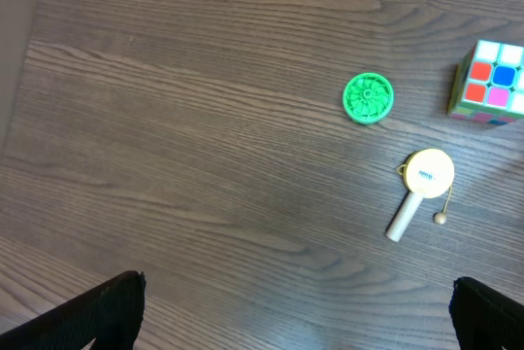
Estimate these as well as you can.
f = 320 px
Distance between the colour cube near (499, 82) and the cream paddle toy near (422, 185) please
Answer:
Roughly 0.112 metres.
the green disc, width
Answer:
I'd put it at 0.052 metres.
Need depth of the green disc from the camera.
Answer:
Estimated at 0.323 metres.
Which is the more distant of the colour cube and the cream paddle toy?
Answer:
The cream paddle toy is farther.
